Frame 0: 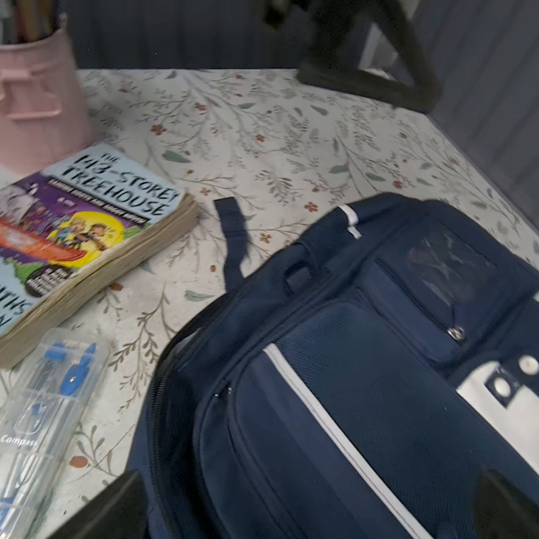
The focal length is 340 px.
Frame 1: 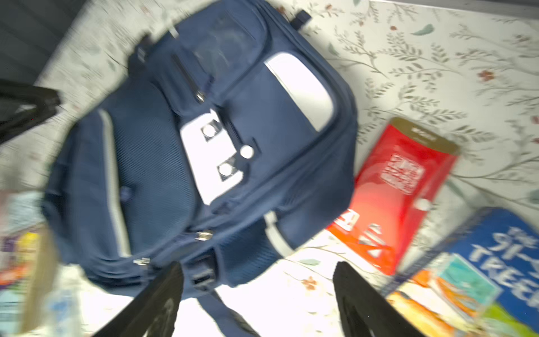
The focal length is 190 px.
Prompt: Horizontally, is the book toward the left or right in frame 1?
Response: right

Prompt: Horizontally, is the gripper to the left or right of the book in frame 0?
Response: right

